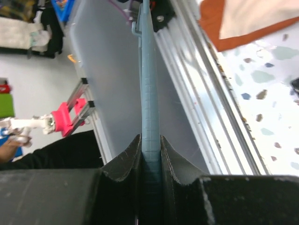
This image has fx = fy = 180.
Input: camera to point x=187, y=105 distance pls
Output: 41.5 cm
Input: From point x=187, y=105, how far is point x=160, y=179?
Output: 32.6 cm
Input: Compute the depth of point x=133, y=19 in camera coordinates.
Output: 50.5 cm
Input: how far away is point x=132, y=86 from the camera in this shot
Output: 55.7 cm
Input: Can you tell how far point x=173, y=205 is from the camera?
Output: 6.0 cm
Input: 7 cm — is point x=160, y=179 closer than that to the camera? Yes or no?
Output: no
